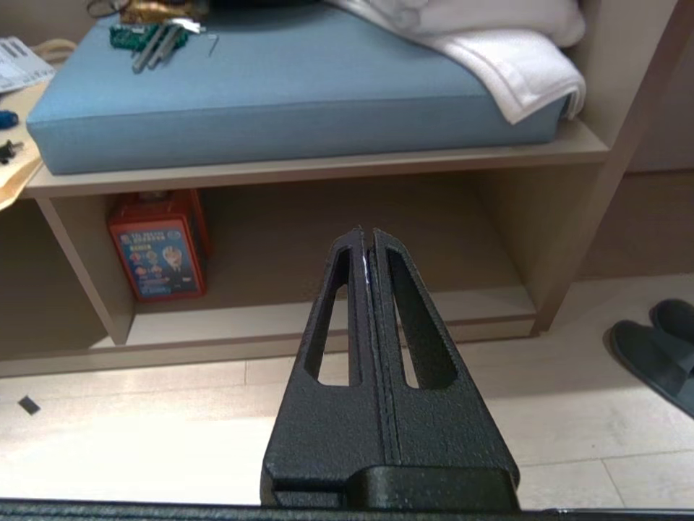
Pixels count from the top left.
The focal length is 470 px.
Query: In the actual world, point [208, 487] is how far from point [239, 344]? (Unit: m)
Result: Estimated: 0.246 meters.
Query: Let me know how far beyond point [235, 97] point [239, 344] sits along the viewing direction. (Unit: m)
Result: by 0.269 meters
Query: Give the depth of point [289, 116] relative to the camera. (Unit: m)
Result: Its depth is about 0.607 meters.
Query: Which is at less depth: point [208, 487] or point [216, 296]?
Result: It's point [208, 487].
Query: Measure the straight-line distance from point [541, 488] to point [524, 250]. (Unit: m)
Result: About 0.427 meters.
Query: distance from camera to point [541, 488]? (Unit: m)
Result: It's roughly 0.746 meters from the lens.
